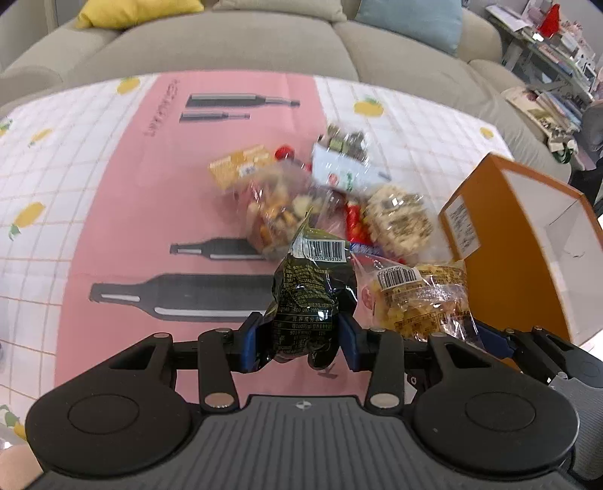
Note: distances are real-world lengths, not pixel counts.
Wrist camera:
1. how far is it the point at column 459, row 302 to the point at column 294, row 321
about 13.1 centimeters
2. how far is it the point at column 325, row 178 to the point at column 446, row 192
about 20.0 centimeters
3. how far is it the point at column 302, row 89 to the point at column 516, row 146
about 71.8 centimeters
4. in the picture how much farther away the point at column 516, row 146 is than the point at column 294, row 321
about 53.2 centimeters
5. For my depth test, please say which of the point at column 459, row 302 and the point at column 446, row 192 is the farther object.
the point at column 446, row 192
